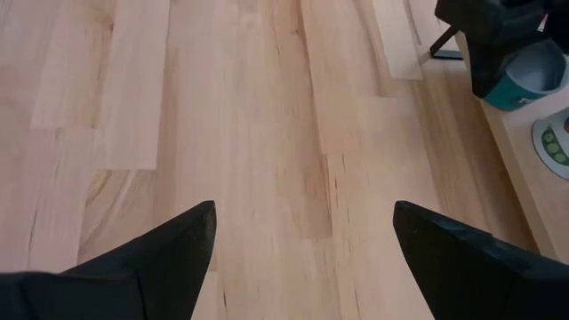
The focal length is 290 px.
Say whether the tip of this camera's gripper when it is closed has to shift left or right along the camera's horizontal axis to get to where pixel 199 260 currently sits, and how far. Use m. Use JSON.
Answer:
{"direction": "left", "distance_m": 0.036}

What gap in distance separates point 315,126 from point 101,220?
0.618ft

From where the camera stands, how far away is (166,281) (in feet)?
0.230

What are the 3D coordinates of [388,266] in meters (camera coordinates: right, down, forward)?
(0.087, 0.087, 0.239)

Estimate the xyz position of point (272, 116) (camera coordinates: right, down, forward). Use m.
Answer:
(-0.009, -0.041, 0.266)

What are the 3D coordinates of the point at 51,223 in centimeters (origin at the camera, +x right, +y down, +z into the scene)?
(-16.0, 4.3, 19.8)

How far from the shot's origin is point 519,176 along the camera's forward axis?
248 millimetres

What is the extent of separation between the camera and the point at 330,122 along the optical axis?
10.92 inches

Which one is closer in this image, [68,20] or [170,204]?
[170,204]

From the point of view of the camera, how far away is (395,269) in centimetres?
23.9

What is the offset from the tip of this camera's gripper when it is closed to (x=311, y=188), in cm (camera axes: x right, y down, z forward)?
(1.4, 0.4, 14.0)

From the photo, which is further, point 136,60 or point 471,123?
point 471,123

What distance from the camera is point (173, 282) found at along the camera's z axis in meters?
0.074

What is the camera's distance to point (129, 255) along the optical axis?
6.5 cm

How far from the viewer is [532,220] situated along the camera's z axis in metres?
0.240

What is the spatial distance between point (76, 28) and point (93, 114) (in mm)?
88

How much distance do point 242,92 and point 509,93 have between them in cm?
24.0

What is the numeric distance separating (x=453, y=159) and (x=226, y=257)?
0.794 feet

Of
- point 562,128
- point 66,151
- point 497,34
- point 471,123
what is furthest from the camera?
point 471,123

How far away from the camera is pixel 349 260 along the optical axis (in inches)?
9.21

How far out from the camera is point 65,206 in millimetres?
203

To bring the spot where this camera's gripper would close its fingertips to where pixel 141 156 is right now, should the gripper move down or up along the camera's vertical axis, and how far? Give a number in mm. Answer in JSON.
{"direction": "up", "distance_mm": 22}

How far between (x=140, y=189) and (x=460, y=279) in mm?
211

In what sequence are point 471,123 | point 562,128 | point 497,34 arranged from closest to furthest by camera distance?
point 497,34
point 562,128
point 471,123

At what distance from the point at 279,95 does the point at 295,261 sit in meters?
0.150

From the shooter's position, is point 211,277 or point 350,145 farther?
point 350,145

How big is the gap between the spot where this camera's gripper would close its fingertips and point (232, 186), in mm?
136
